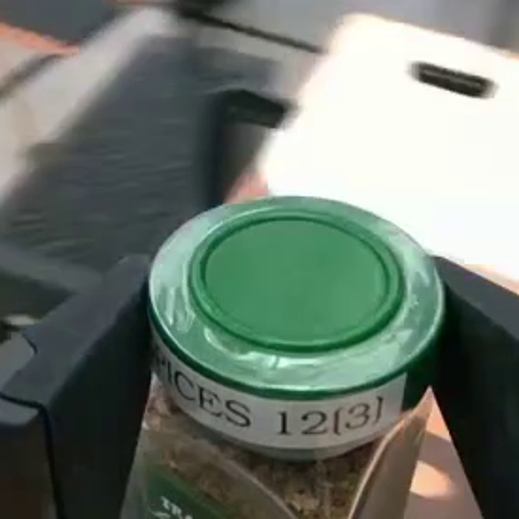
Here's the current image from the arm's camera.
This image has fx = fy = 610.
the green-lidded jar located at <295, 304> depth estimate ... 8 centimetres.
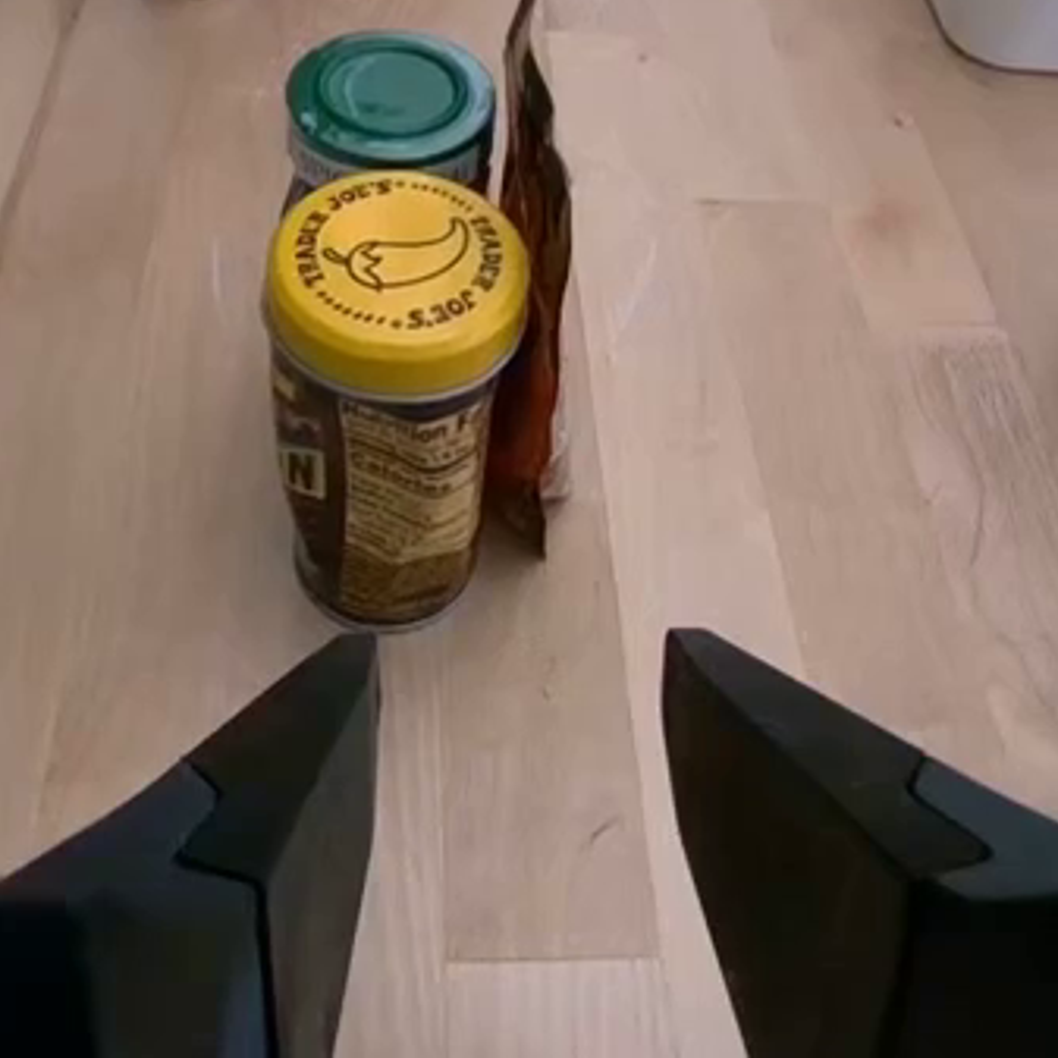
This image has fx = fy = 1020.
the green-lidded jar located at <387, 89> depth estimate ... 21 centimetres.
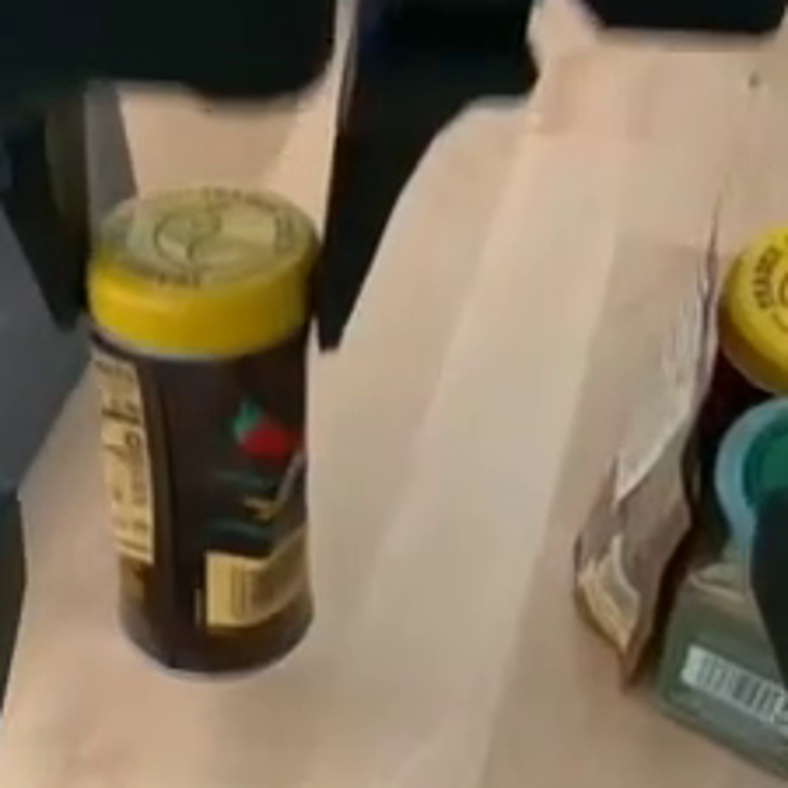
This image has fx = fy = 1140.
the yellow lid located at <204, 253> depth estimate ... 22 centimetres.
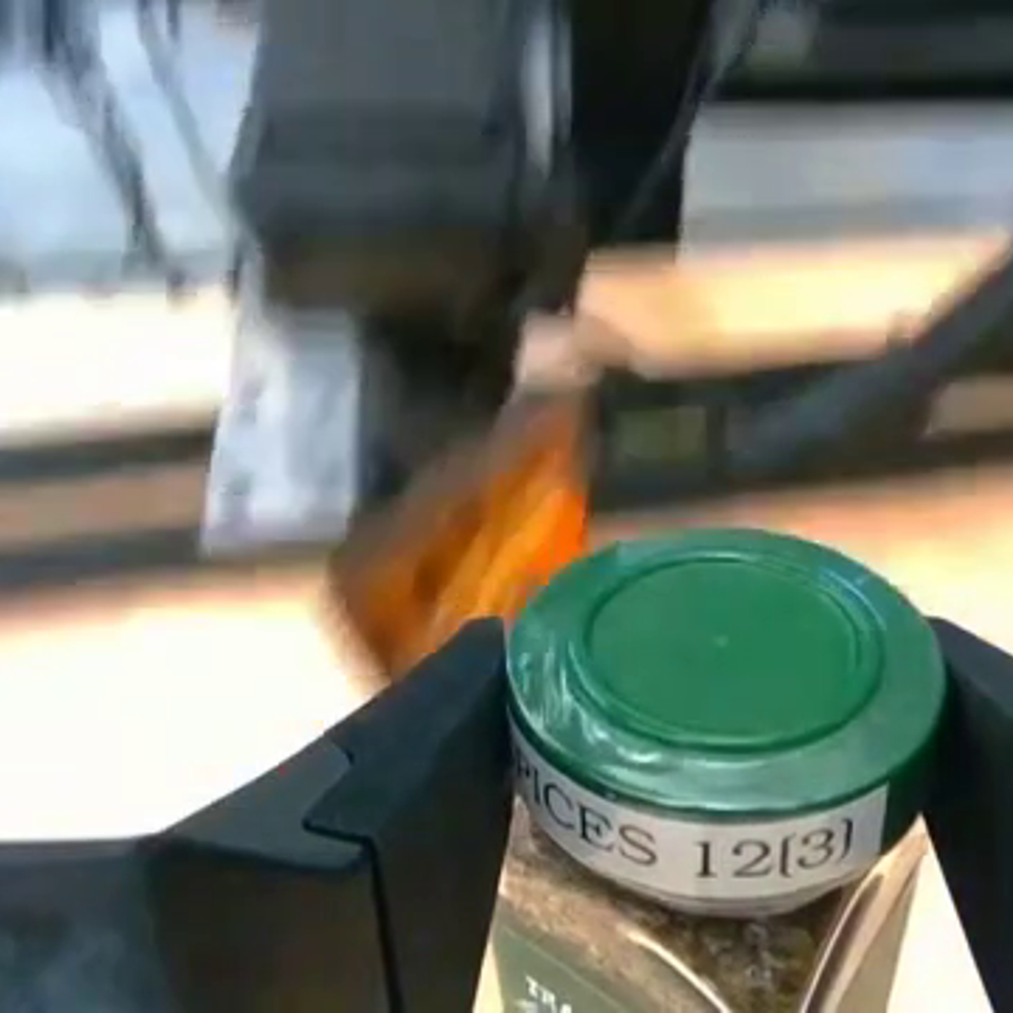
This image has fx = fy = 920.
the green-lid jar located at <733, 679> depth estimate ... 8 centimetres.
